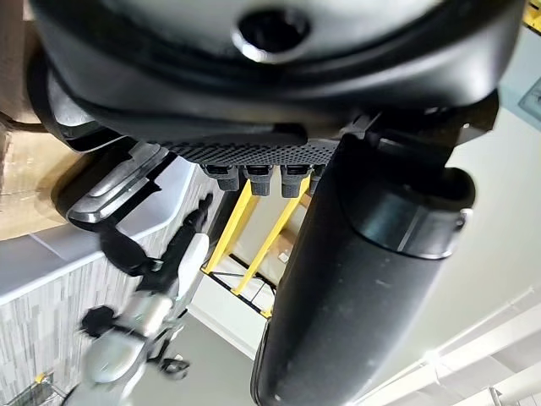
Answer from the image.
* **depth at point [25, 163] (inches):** 13.5
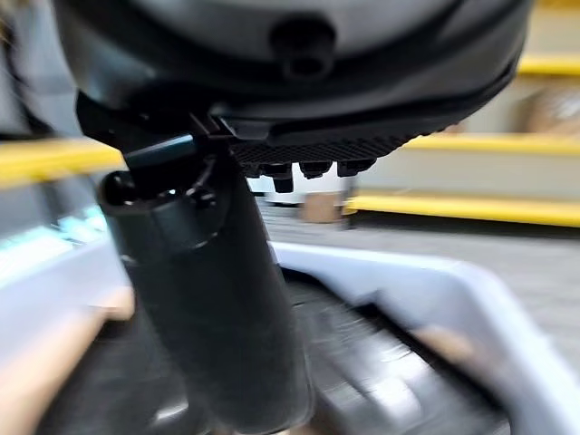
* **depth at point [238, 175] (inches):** 3.0
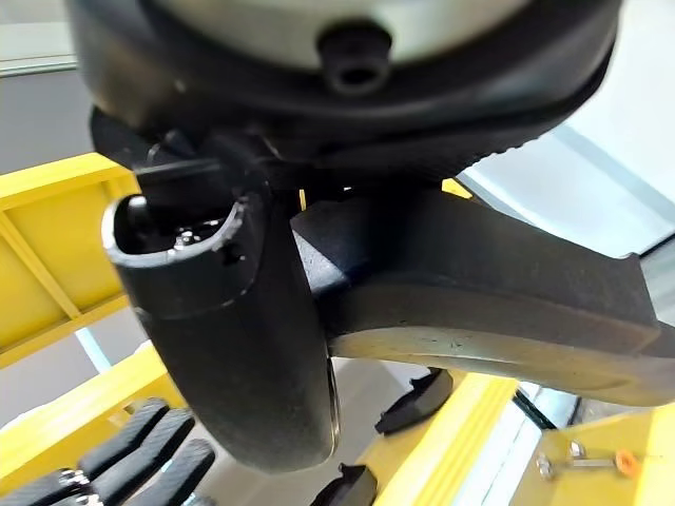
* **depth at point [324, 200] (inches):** 3.8
